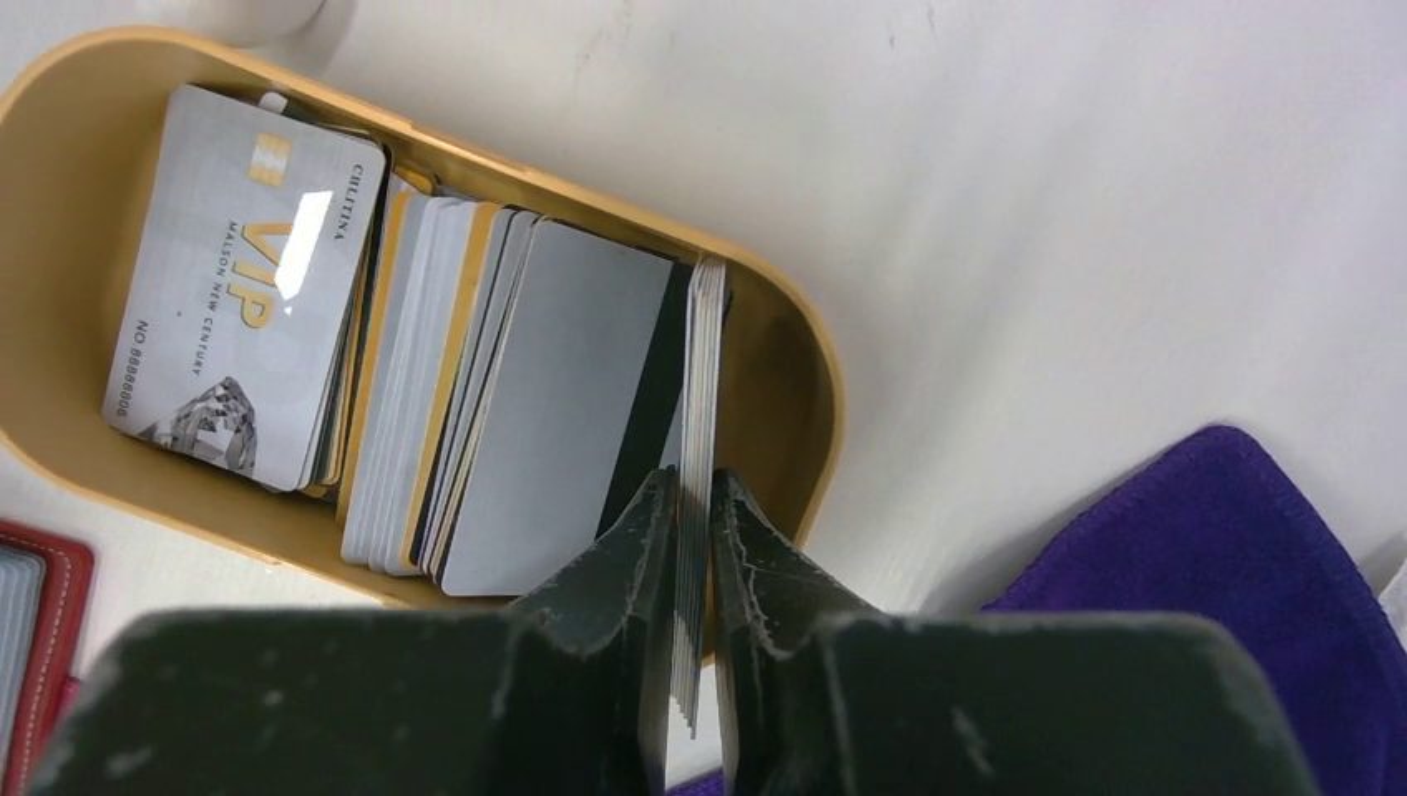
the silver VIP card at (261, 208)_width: 0.05 m.
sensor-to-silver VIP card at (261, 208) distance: 0.17 m.
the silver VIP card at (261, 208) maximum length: 0.09 m.
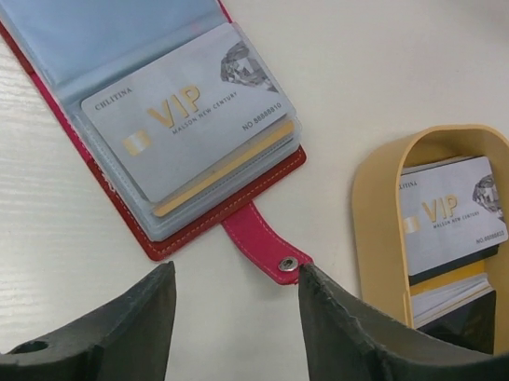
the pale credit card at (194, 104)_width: 0.05 m.
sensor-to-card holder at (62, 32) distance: 0.17 m.
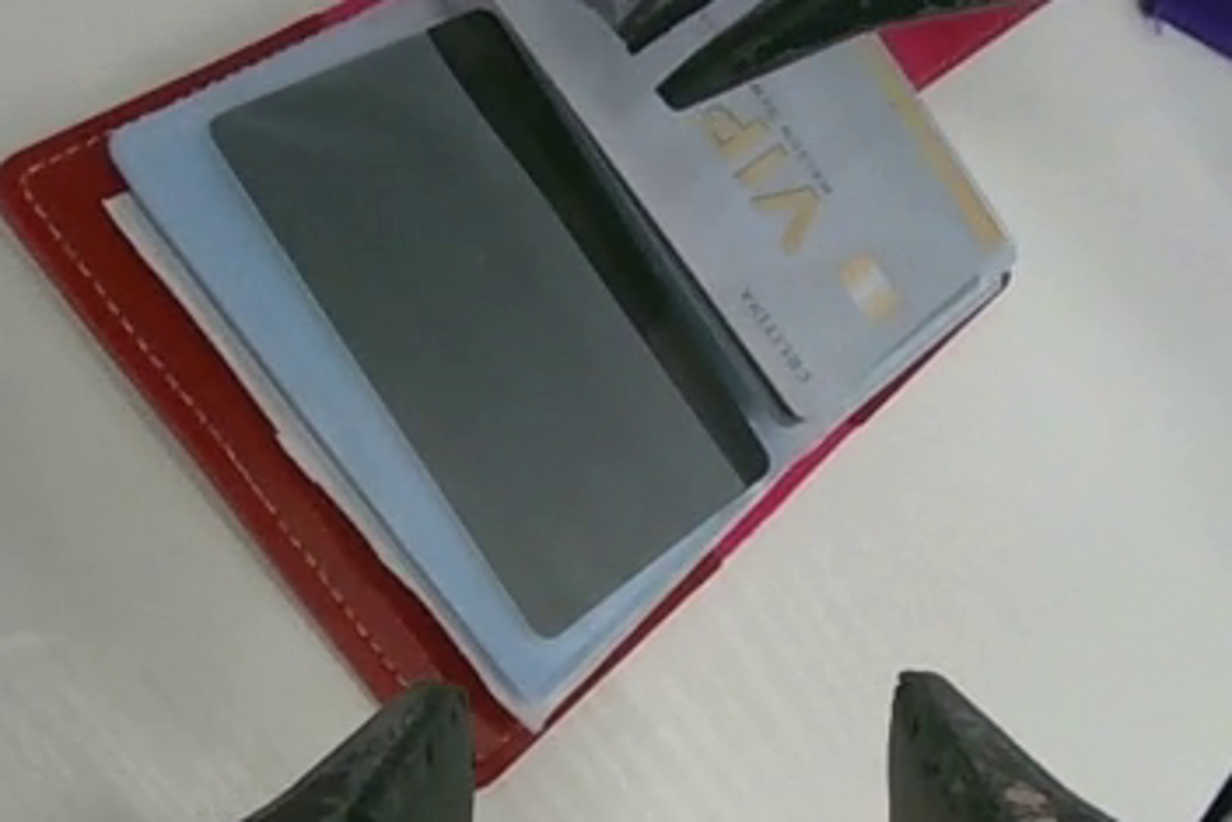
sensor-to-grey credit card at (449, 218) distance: 0.22 m.
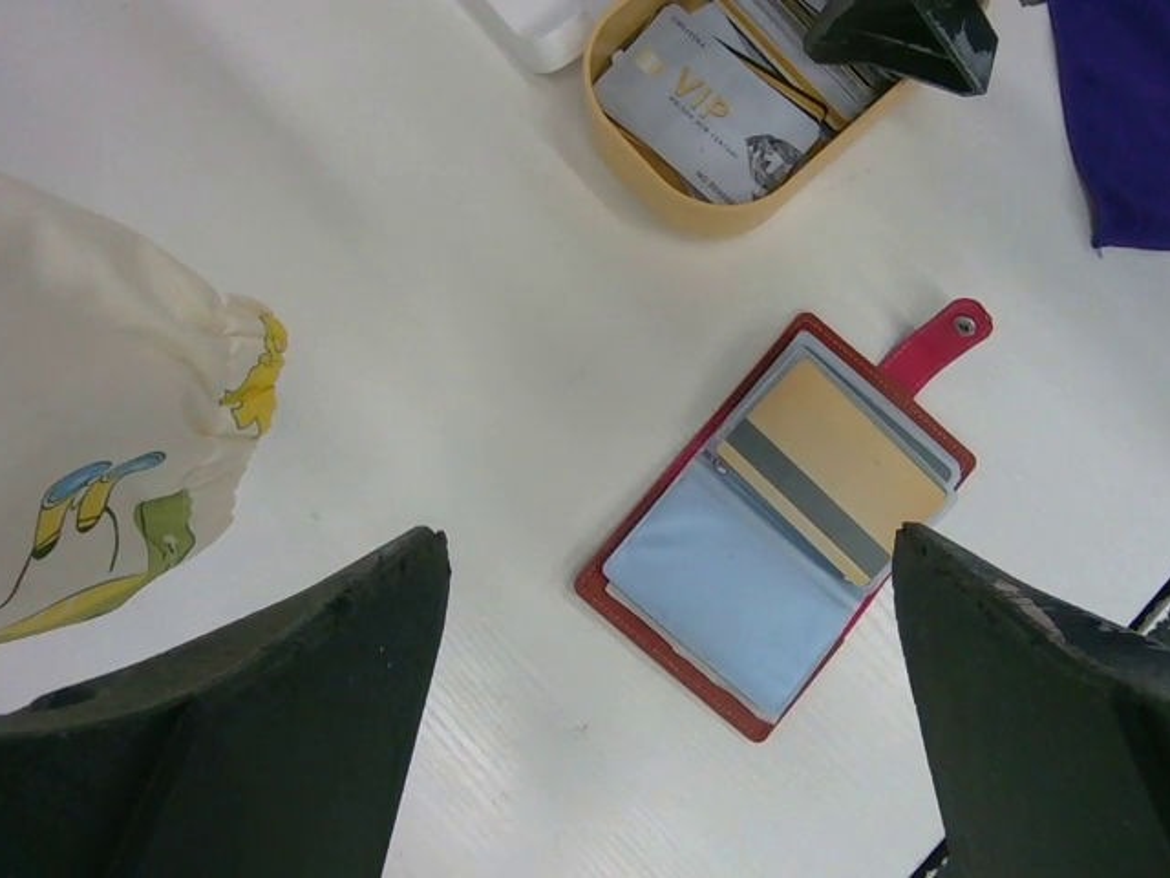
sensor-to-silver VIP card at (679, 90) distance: 0.33 m.
